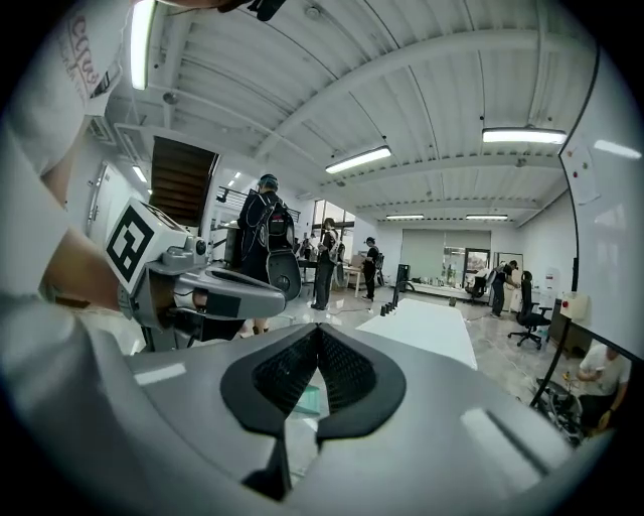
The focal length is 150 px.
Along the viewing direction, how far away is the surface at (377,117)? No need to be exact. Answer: 1.5 m.
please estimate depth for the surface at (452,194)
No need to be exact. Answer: 2.8 m.
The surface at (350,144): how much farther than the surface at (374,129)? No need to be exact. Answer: 0.4 m.
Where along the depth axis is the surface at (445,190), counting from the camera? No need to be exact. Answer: 2.8 m.
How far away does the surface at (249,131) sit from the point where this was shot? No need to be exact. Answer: 1.9 m.
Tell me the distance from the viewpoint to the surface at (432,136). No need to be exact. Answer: 1.5 m.
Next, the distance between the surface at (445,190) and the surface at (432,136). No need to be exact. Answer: 1.8 m.
